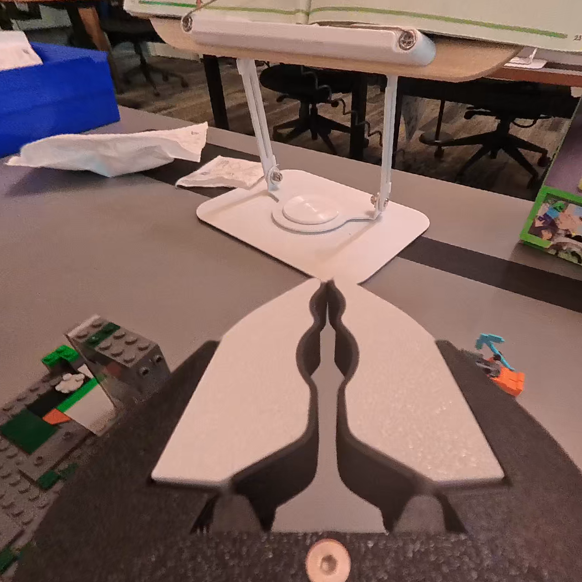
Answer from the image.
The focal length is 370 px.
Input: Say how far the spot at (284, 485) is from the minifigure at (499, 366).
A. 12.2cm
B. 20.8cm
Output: B
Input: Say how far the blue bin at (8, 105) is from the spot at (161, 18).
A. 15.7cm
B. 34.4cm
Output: B
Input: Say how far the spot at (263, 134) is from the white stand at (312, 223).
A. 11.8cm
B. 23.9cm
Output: A
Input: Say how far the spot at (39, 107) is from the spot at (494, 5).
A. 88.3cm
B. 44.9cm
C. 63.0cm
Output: C
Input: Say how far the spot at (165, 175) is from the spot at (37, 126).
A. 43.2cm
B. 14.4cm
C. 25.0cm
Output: C
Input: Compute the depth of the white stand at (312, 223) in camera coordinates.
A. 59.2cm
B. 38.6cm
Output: B
